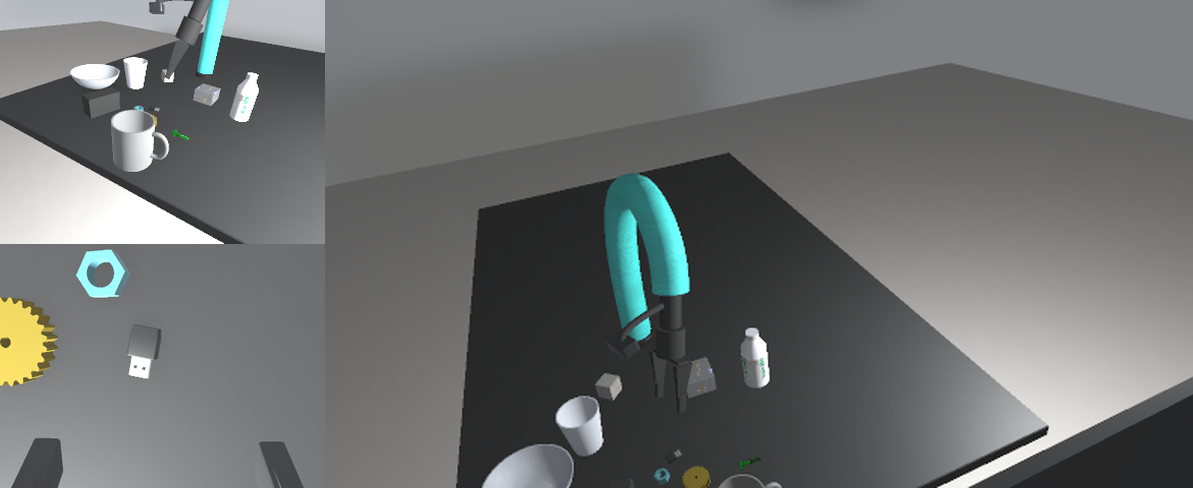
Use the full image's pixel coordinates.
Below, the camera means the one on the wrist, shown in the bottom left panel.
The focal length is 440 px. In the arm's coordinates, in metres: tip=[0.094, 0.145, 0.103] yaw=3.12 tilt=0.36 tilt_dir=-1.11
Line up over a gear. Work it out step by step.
Gear: at (11, 341)
Spot straight below the gripper: (190, 404)
Error right in the picture ≈ -0.108 m
Error up in the picture ≈ 0.037 m
Picture right, in the arm's axes = (cos(yaw), sin(yaw)) = (cos(3.12), sin(3.12)) = (-1.000, 0.022)
Picture up, in the arm's axes = (-sin(yaw), cos(yaw)) = (-0.022, -1.000)
Move = error right * picture right + error up * picture up = -0.108 * (-1.000, 0.022) + 0.037 * (-0.022, -1.000) = (0.107, -0.039) m
Target = tip + move = (0.094, 0.145) + (0.107, -0.039) = (0.201, 0.106) m
Distance to move = sqrt(0.107^2 + (-0.039)^2) = 0.114 m
Lined up before moving (within 0.02 m)? 0.114 >= 0.02, so no
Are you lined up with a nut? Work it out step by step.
Nut: at (91, 267)
Spot straight below the gripper: (190, 404)
Error right in the picture ≈ -0.061 m
Error up in the picture ≈ 0.081 m
Picture right, in the arm's axes = (cos(yaw), sin(yaw)) = (cos(3.12), sin(3.12)) = (-1.000, 0.022)
Picture up, in the arm's axes = (-sin(yaw), cos(yaw)) = (-0.022, -1.000)
Move = error right * picture right + error up * picture up = -0.061 * (-1.000, 0.022) + 0.081 * (-0.022, -1.000) = (0.059, -0.082) m
Target = tip + move = (0.094, 0.145) + (0.059, -0.082) = (0.153, 0.063) m
Distance to move = sqrt(0.059^2 + (-0.082)^2) = 0.101 m
Lined up (within 0.02 m)? 0.101 >= 0.02, so no
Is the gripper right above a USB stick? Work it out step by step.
USB stick: at (143, 349)
Spot straight below the gripper: (190, 404)
Error right in the picture ≈ -0.028 m
Error up in the picture ≈ 0.033 m
Picture right, in the arm's axes = (cos(yaw), sin(yaw)) = (cos(3.12), sin(3.12)) = (-1.000, 0.022)
Picture up, in the arm's axes = (-sin(yaw), cos(yaw)) = (-0.022, -1.000)
Move = error right * picture right + error up * picture up = -0.028 * (-1.000, 0.022) + 0.033 * (-0.022, -1.000) = (0.027, -0.034) m
Target = tip + move = (0.094, 0.145) + (0.027, -0.034) = (0.121, 0.111) m
Distance to move = sqrt(0.027^2 + (-0.034)^2) = 0.043 m
Lined up (within 0.02 m)? 0.043 >= 0.02, so no
